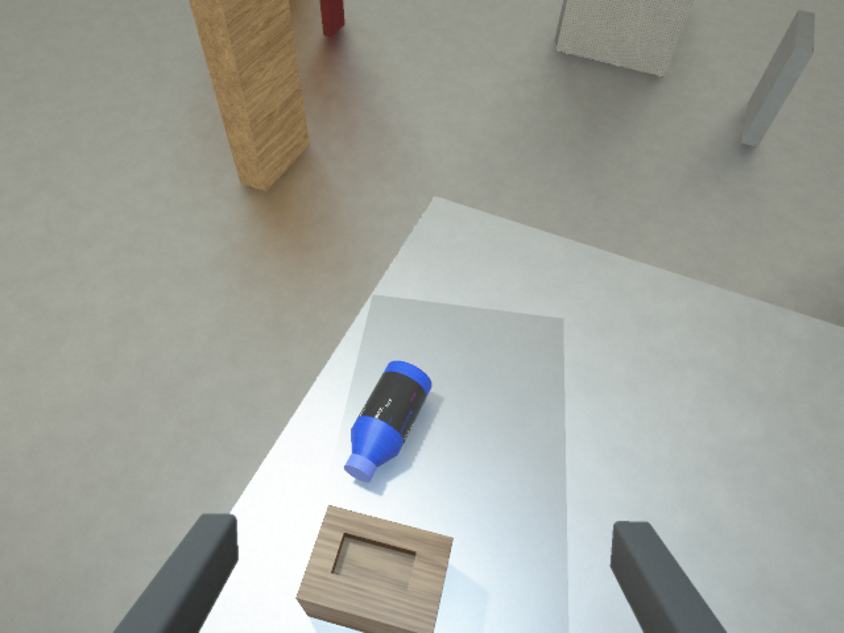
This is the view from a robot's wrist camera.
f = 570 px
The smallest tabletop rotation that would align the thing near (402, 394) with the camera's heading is 22°.
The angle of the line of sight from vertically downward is 37°.
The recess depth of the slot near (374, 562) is 1.3 cm.
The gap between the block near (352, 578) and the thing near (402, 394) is 4.7 cm.
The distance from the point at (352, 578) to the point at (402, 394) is 18.1 cm.
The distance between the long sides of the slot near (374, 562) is 3.3 cm.
